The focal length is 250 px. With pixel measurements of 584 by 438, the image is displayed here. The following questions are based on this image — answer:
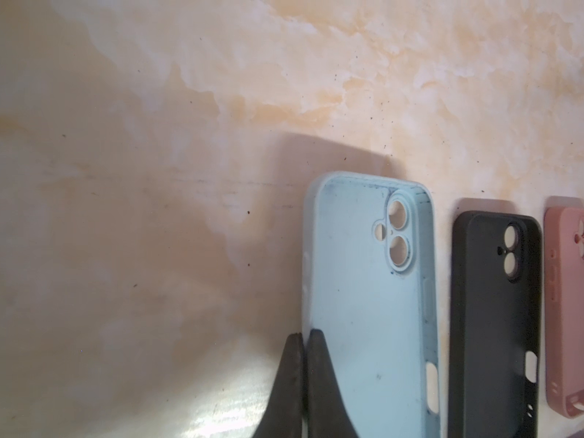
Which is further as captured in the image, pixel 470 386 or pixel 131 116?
pixel 470 386

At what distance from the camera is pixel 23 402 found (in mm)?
85

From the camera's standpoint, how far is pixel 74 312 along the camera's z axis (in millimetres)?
89

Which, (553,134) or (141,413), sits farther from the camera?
(553,134)

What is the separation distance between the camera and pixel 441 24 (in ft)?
0.499

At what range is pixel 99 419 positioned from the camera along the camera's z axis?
0.302 feet

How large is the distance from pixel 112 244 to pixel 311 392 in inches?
3.27

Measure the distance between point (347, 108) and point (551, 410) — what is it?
0.267m

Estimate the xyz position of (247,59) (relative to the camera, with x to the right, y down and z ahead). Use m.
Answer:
(-0.020, -0.068, 0.109)

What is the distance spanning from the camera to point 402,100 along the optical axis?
140 millimetres

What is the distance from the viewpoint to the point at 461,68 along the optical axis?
0.158 metres

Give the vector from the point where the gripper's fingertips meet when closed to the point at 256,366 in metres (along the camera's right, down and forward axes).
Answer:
(-0.019, 0.013, 0.015)

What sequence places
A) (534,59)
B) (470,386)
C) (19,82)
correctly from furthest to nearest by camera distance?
(534,59) > (470,386) > (19,82)

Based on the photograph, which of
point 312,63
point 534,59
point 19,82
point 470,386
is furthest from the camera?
point 534,59

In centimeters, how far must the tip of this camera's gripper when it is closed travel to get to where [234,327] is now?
3.0

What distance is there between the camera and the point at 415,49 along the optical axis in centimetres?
14.4

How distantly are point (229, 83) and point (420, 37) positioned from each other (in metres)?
0.125

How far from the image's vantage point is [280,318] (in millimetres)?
114

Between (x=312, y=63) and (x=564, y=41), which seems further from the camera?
(x=564, y=41)

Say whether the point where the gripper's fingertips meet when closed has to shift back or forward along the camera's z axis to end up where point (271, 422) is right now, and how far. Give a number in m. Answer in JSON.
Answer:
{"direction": "back", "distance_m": 0.037}

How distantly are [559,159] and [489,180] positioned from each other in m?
0.099

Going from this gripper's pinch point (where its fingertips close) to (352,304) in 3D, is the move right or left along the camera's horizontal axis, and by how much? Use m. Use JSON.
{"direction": "right", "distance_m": 0.023}

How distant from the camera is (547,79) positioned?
195mm

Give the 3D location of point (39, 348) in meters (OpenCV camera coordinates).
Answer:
(-0.083, 0.040, 0.087)

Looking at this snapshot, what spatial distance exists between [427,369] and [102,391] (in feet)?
0.454

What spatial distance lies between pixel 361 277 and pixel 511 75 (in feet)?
0.660

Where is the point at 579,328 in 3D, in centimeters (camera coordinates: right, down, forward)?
(24.2, 8.6, 20.0)
